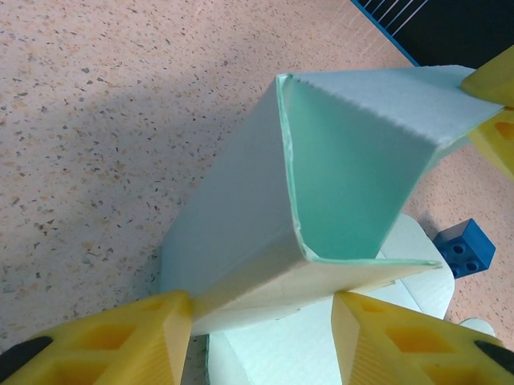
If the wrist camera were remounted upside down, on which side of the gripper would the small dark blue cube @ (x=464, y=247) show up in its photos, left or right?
Left.
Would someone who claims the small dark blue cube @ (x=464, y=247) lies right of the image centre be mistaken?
No.
